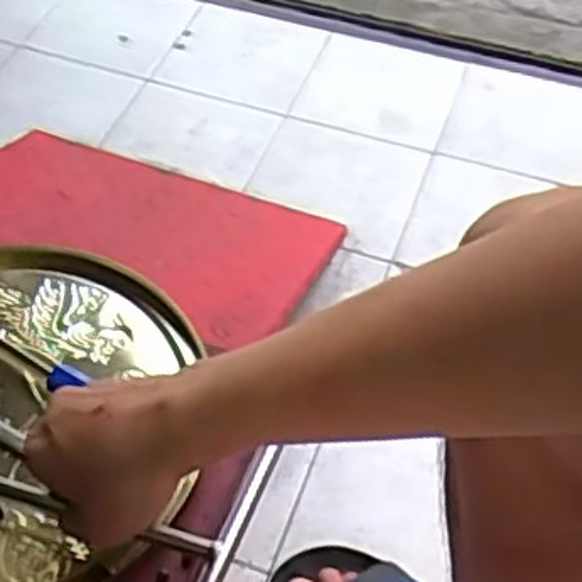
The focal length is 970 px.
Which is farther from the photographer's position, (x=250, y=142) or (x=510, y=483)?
(x=250, y=142)

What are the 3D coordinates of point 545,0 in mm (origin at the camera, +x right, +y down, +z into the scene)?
(407, -465, 1558)

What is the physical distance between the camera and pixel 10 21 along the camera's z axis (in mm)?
1378

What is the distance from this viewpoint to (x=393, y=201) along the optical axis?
3.854ft

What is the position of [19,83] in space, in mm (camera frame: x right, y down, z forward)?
(-370, -283, 1297)

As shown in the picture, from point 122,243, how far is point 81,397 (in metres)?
0.552

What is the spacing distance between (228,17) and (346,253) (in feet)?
1.583

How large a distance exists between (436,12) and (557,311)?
125.8 cm

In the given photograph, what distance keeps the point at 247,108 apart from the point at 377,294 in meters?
0.935

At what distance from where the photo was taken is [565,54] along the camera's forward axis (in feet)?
4.680

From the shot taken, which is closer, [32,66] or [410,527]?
[410,527]

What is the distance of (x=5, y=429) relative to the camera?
1.860ft

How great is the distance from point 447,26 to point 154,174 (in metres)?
0.577

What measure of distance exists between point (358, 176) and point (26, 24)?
1.800 feet

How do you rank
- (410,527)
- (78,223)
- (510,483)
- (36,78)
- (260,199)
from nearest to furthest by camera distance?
(510,483) < (410,527) < (78,223) < (260,199) < (36,78)

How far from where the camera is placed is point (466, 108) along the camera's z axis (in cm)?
130.4

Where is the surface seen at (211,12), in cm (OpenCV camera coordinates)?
(-11.7, -40.9, 141.0)

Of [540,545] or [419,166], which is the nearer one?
[540,545]

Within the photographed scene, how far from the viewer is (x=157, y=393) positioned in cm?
42.0

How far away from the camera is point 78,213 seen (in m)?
1.046

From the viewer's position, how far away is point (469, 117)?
1290 mm

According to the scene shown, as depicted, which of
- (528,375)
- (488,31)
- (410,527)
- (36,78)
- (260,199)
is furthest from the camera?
(488,31)

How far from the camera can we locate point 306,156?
4.012 ft
